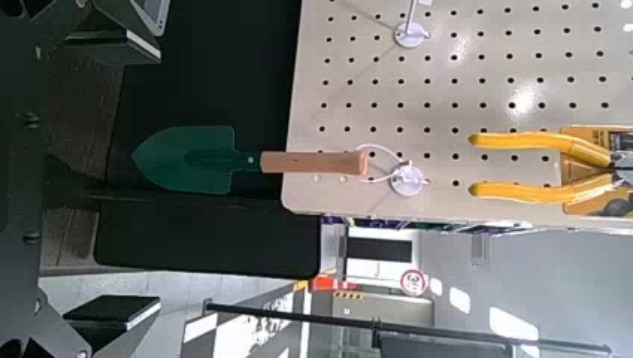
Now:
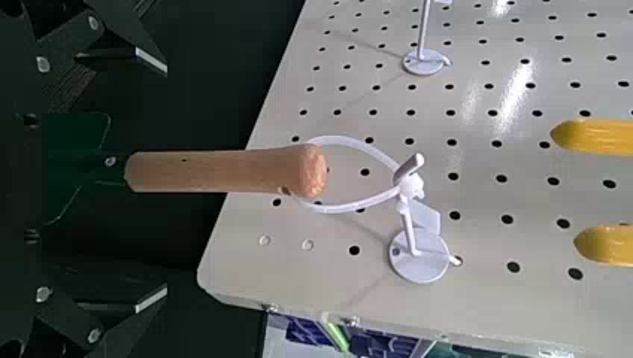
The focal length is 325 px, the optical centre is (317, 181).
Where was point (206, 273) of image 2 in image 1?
[287, 201]
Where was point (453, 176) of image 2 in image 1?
[427, 130]
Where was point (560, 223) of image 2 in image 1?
[483, 157]
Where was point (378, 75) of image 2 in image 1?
[376, 47]
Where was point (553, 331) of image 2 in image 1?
[470, 213]
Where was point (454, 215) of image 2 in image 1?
[426, 155]
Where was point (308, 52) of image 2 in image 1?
[320, 23]
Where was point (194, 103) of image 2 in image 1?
[232, 69]
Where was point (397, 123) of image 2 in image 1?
[392, 90]
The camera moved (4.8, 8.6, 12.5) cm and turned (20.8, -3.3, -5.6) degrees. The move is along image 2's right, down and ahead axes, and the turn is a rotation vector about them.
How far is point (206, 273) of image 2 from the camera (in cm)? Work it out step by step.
Match in image 1: (287, 201)
Lens distortion: small
With the camera's turn undone = (287, 201) rotated by (-20.8, 3.3, 5.6) degrees = (296, 325)
Disparity in x = 296 - 206 = 90 px
Pixels from centre = 296 - 317 = -21 px
Depth = (focal length * move right - pixels from centre * move ahead) / disparity = (325 * 4.8 - (-21) * 12.5) / 90 = (1560 - (-262.5)) / 90 = 1822.5 / 90 = 20.2 cm
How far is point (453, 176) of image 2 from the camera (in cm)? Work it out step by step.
Match in image 1: (427, 130)
Lens distortion: small
With the camera's turn undone = (427, 130) rotated by (-20.8, 3.3, 5.6) degrees = (449, 262)
Disparity in y = 262 - 176 = 86 px
Pixels from centre = 262 - 181 = 81 px
Depth = (focal length * move down - pixels from centre * move ahead) / disparity = (325 * 8.6 - 81 * 12.5) / 86 = (2795 - 1012.5) / 86 = 1782.5 / 86 = 20.7 cm
